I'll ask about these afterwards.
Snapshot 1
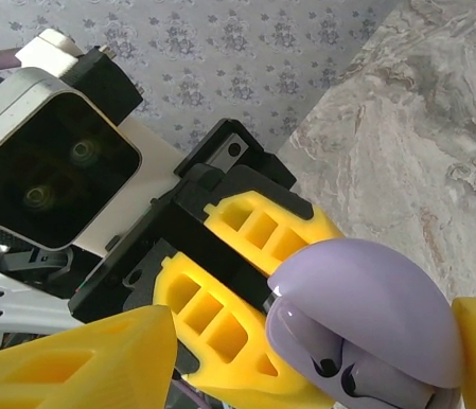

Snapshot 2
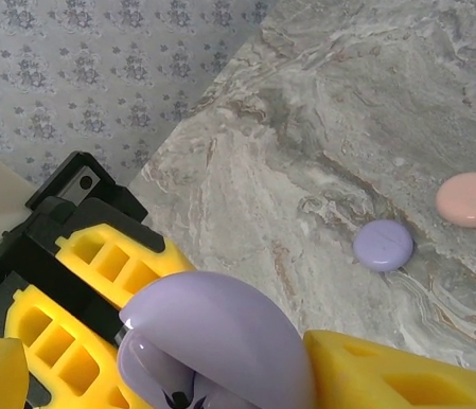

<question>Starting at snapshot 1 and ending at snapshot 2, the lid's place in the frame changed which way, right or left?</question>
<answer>left</answer>
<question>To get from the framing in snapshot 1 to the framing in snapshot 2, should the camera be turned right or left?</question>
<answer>right</answer>
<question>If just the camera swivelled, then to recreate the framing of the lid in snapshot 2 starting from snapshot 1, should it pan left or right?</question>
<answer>right</answer>
